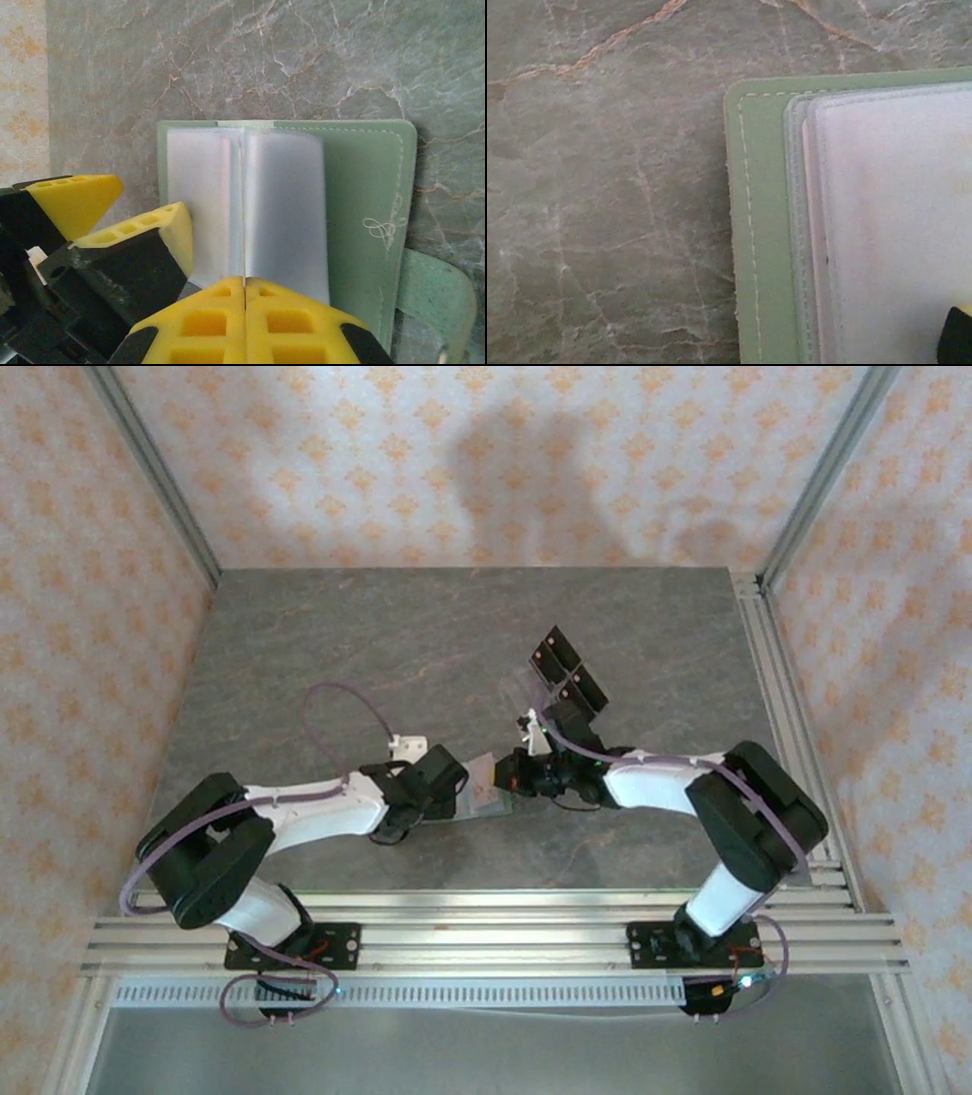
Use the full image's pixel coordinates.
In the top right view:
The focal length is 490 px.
what move, relative to the hand itself, reaches the pale mauve card seen at x=935, y=216
[cm]
right 4.5 cm / up 2.1 cm / forward 1.0 cm
